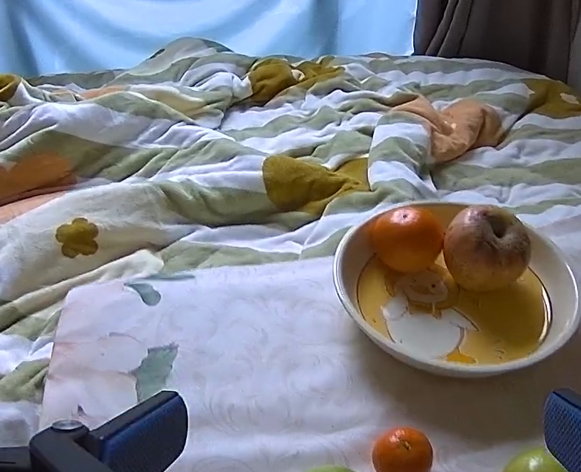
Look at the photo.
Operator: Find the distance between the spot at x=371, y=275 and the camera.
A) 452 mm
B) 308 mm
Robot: A
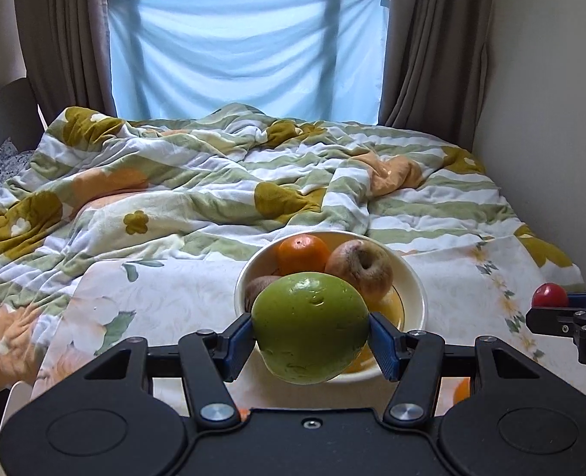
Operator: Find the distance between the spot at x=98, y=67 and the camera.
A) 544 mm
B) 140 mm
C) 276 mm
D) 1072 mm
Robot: D
